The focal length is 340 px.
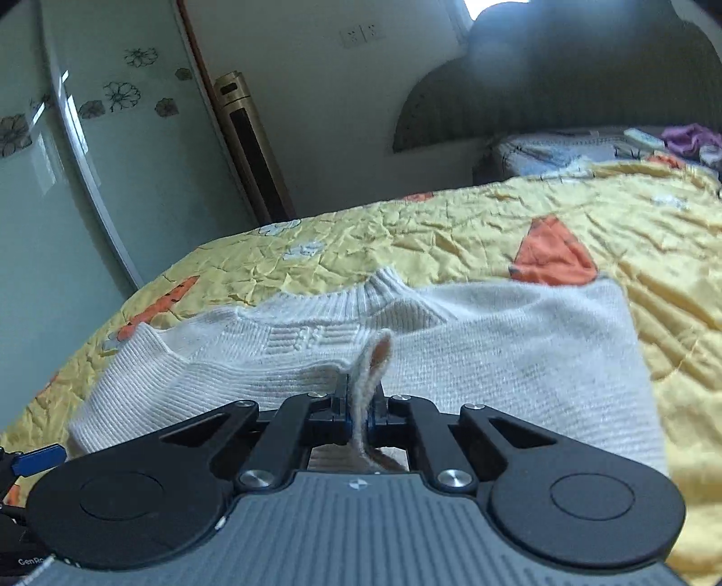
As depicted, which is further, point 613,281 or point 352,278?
point 352,278

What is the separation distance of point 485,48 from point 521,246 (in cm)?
114.2

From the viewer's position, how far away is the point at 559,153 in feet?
2.17

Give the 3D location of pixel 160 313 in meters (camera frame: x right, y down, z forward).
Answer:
(-0.322, 0.020, 0.487)

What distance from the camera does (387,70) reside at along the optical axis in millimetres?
1113

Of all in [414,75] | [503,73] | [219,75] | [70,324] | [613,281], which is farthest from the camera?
[219,75]

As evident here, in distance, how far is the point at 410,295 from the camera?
291mm

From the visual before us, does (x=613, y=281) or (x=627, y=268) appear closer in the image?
(x=613, y=281)

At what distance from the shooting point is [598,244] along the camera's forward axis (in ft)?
0.96

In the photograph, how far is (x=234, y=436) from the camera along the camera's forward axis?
73 millimetres

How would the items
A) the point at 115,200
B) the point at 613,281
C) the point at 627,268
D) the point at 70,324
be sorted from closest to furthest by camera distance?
the point at 613,281
the point at 627,268
the point at 70,324
the point at 115,200

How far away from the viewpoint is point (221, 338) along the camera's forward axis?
13.36 inches

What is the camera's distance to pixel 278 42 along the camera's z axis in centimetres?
110.9

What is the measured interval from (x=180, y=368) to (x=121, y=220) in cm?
91.0

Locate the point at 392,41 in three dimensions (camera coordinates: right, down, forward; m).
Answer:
(0.145, -1.039, 1.039)

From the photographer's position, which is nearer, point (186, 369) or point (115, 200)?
point (186, 369)

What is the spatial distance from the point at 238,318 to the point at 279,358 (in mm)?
115

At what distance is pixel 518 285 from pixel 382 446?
213 mm

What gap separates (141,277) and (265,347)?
916mm

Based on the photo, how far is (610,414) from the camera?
0.12 metres

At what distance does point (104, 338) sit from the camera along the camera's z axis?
0.47 m

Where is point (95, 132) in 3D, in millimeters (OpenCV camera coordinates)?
(-865, -565, 755)

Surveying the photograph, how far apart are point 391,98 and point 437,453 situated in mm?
1405
